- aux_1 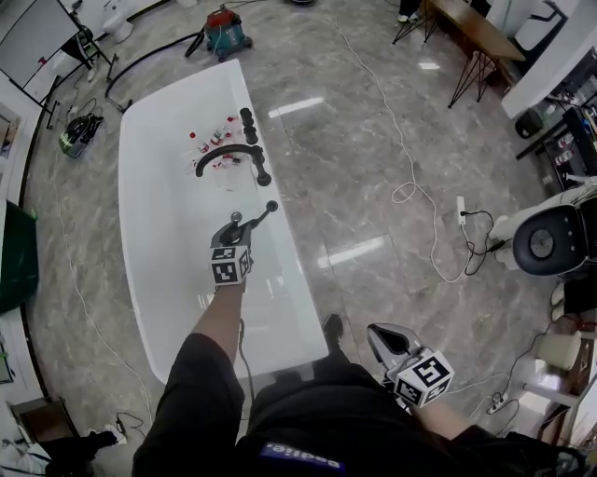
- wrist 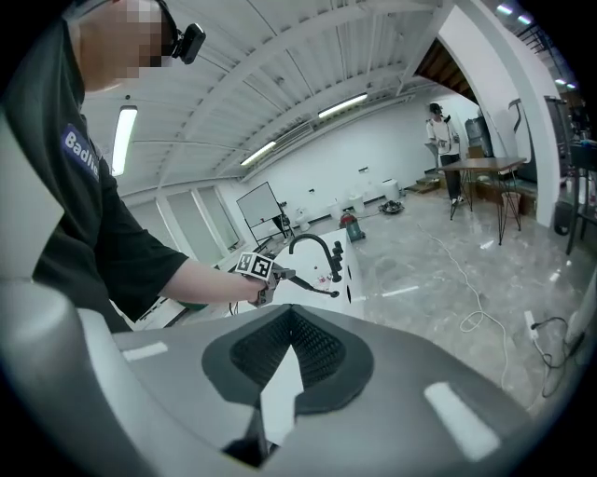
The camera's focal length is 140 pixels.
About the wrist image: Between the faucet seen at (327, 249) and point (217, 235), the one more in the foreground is the faucet seen at (327, 249).
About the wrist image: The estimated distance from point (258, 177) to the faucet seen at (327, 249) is 5.3 metres.
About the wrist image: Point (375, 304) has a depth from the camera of 1.1 metres.
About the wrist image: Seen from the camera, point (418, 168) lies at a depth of 3.3 metres.
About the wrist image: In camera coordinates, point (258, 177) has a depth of 5.2 metres.
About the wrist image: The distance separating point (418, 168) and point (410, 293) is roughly 4.5 metres.
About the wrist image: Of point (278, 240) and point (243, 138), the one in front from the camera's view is point (243, 138).
